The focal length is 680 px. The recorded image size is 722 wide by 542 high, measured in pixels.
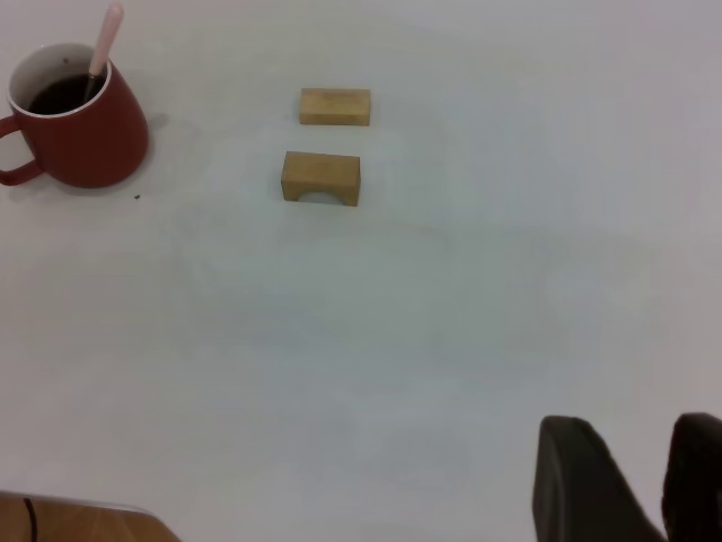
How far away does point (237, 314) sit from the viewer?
1.578 ft

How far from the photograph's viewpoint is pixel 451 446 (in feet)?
1.413

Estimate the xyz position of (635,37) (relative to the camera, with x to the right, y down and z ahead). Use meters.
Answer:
(0.243, -0.207, 0.600)

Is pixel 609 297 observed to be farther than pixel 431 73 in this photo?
No

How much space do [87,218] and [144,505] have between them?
22.4 cm

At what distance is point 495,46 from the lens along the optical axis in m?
0.600

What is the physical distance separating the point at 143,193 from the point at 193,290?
97 mm

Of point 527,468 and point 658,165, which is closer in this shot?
point 527,468

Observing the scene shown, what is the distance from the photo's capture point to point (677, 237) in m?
0.501

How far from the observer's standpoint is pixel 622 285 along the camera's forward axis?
0.483 m

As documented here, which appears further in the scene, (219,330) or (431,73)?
(431,73)

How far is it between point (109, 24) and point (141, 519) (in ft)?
1.037

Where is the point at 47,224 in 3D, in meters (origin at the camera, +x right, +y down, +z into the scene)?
(-0.232, -0.040, 0.523)

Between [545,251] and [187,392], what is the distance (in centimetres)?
26.9

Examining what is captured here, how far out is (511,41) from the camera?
1.976 ft

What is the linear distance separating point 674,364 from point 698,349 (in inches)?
0.83

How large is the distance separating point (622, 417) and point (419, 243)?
0.589 feet

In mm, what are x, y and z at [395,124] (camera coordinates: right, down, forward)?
(33, -124, 560)

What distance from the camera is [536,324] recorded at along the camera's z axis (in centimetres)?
47.0

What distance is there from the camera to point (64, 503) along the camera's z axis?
0.417 meters

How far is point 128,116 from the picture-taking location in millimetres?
508
